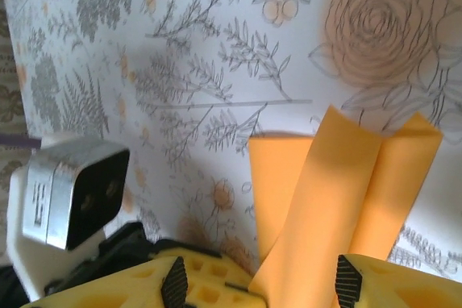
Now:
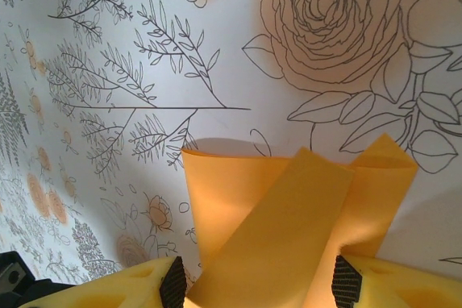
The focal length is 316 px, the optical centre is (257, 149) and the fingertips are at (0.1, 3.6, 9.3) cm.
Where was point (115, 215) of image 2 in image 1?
[181, 200]
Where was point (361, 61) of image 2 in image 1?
[401, 61]
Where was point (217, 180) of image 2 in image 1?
[279, 159]
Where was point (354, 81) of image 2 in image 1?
[395, 76]
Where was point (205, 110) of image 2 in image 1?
[273, 104]
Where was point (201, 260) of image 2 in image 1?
[257, 234]
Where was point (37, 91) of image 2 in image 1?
[124, 96]
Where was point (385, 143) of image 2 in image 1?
[416, 120]
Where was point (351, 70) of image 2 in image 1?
[393, 68]
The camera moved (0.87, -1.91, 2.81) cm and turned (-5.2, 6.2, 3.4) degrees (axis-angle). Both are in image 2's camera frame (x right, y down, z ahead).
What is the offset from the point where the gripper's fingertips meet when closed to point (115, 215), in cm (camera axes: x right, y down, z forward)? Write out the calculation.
Same point in image 1: (181, 200)
Lens distortion: small
Corrected for the turn = (181, 200) rotated by (5.2, -6.2, -3.4) degrees = (147, 178)
Shift in y = 178 - 215 = -37 px
Pixels from centre = 178 - 149 = 29 px
Depth = (focal length × move down - pixels from centre × move ahead) / shift = (316 × (-1.91) - 29 × 2.81) / (-37) = (-603.56 - 81.49) / (-37) = -685.05 / (-37) = 18.5 cm
Right of the camera = (x - centre x) × depth / focal length = (115 - 257) × 18.5 / 316 = -8.3 cm
Down from the camera = (y - centre y) × depth / focal length = (215 - 149) × 18.5 / 316 = 3.9 cm
Offset = (right, down, depth) - fingertips = (-8.3, 3.9, 18.5) - (0.1, 3.6, 9.3) = (-8.4, 0.3, 9.2) cm
Between the fingers? no
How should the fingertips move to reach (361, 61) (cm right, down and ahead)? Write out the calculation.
Same point in image 1: (401, 61)
Lens distortion: small
Corrected for the turn = (401, 61) rotated by (5.2, -6.2, -3.4) degrees = (359, 26)
Shift in y = 26 - 61 = -35 px
Pixels from centre = 26 - 149 = -123 px
Depth = (focal length × move down - pixels from centre × move ahead) / shift = (316 × (-1.91) - (-123) × 2.81) / (-35) = (-603.56 - (-345.63)) / (-35) = -257.93 / (-35) = 7.4 cm
Right of the camera = (x - centre x) × depth / focal length = (361 - 257) × 7.4 / 316 = 2.4 cm
Down from the camera = (y - centre y) × depth / focal length = (61 - 149) × 7.4 / 316 = -2.1 cm
Offset = (right, down, depth) - fingertips = (2.4, -2.1, 7.4) - (0.1, 3.6, 9.3) = (2.3, -5.7, -1.9) cm
Between the fingers? no
